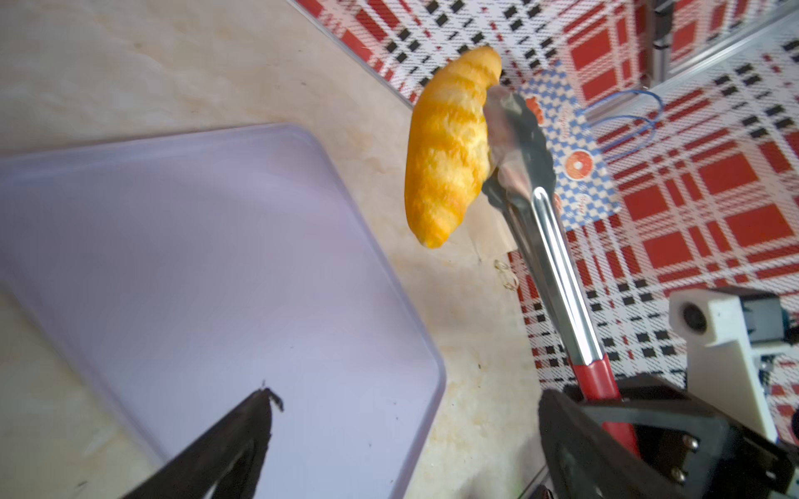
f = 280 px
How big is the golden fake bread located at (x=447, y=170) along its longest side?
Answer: Roughly 12.0 cm.
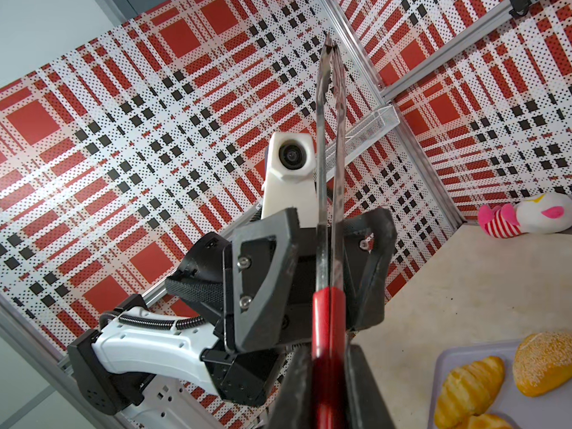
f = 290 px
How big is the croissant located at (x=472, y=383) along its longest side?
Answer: Roughly 12.2 cm.
